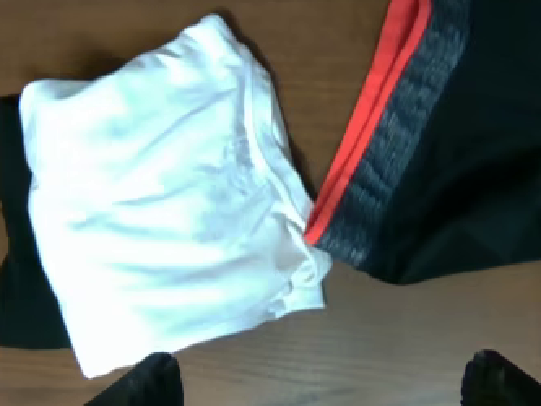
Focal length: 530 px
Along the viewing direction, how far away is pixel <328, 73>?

44.3 centimetres

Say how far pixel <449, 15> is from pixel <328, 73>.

10.8 centimetres

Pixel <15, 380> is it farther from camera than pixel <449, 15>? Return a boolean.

True

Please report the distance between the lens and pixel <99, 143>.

38.7 centimetres

